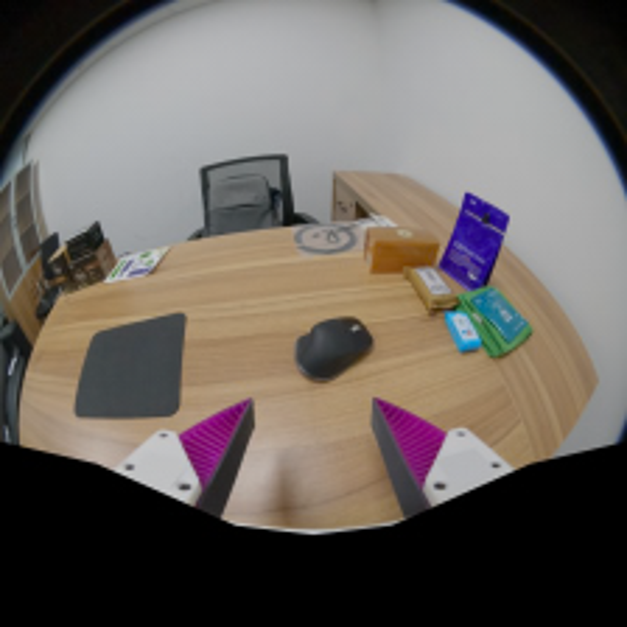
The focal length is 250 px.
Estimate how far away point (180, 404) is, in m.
0.288
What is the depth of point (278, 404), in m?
0.298
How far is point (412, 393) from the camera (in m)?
0.305
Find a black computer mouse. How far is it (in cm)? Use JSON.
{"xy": [331, 348], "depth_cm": 31.8}
